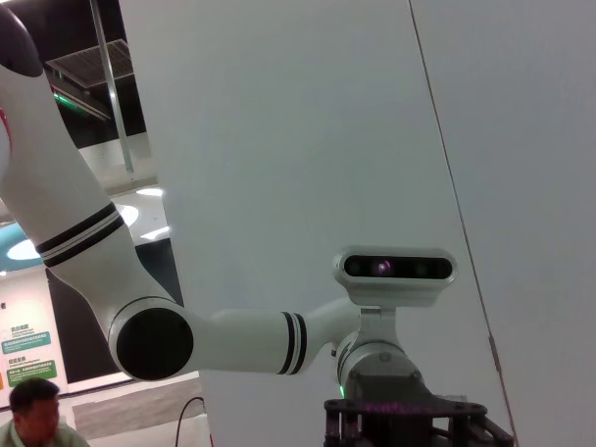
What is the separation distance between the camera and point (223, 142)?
80.9 cm

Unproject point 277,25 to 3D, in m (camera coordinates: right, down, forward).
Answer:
(-0.026, -0.260, 0.788)

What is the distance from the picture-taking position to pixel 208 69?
0.815 meters

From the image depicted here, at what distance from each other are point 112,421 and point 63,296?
5.696 ft

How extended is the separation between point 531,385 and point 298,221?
35.3cm

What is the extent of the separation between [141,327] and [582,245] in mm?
524

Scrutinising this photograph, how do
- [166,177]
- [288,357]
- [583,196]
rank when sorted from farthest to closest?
1. [166,177]
2. [583,196]
3. [288,357]

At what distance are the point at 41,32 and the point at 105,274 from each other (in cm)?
476.0

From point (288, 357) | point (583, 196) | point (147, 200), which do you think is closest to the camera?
point (288, 357)

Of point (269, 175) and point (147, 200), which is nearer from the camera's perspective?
point (269, 175)

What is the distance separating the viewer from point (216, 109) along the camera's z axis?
2.664ft

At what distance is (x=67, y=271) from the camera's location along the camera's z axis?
456 millimetres

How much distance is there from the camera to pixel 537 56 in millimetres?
713

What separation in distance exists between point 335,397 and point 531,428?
0.788 feet

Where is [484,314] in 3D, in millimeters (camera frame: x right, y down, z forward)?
(232, 113, 735)

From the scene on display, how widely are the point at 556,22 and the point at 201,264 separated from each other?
1.772 ft

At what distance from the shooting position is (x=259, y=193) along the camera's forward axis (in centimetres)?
79.7

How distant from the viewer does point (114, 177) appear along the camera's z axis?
5.561 meters

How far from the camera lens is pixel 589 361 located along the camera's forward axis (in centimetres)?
70.5

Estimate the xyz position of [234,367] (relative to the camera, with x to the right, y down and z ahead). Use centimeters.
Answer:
(-5.4, 12.2, 50.6)

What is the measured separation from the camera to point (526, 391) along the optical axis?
2.366ft

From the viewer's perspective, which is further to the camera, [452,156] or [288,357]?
[452,156]

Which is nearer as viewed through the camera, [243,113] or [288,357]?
[288,357]
